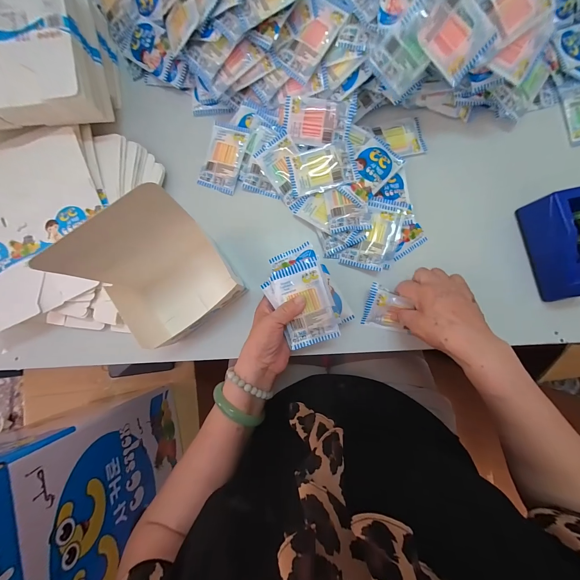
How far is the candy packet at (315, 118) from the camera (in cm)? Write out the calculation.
Endpoints: (283, 121), (352, 121)
True size ≈ 10.6 cm
Size in pixels = 352 - 283 = 69 px
Focal length ≈ 270 px
Depth = focal length * true size / size in pixels = 270 * 10.6 / 69 = 41.5 cm
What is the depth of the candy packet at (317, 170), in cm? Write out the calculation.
Endpoints: (289, 178), (353, 162)
True size ≈ 10.2 cm
Size in pixels = sqrt((353 - 289)^2 + (178 - 162)^2) = 66 px
Depth = focal length * true size / size in pixels = 270 * 10.2 / 66 = 41.7 cm
